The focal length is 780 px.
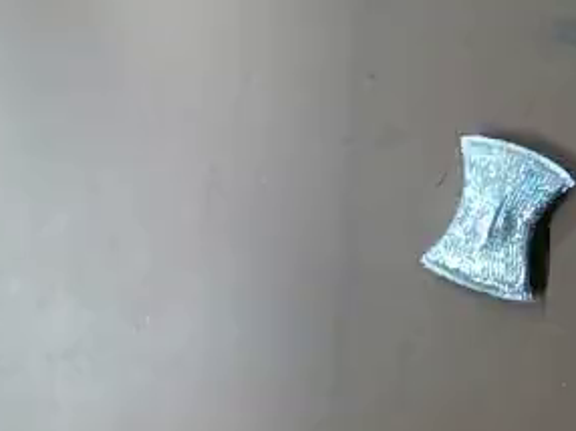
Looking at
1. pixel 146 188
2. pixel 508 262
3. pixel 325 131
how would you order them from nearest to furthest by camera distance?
pixel 508 262
pixel 325 131
pixel 146 188

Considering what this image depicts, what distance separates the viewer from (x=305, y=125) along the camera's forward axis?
658 mm

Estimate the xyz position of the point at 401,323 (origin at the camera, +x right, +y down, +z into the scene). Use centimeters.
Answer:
(9.6, 9.0, 64.6)

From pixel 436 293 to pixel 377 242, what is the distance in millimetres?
64

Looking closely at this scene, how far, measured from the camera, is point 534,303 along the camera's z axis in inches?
24.18

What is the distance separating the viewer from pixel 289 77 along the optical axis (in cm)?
65.9

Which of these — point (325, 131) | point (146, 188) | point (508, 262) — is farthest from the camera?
point (146, 188)

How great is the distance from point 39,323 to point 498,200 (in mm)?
421

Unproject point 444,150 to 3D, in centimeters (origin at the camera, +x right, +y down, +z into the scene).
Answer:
(12.7, -5.3, 62.7)

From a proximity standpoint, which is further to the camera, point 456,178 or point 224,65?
point 224,65

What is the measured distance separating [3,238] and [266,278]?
24.1 cm

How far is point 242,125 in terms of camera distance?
67.3 cm

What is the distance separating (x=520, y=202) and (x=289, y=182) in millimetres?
192

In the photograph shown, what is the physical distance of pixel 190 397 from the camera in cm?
70.3

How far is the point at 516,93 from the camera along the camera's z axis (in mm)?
608

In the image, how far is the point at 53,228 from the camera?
2.384 ft

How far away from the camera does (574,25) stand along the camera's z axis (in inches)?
23.33

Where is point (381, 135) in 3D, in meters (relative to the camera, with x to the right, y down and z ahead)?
(0.077, -0.064, 0.641)

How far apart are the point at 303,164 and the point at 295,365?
0.565ft

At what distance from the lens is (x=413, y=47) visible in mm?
629

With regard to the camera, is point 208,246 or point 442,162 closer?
point 442,162

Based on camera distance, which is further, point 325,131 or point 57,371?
point 57,371

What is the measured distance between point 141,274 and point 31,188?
123mm
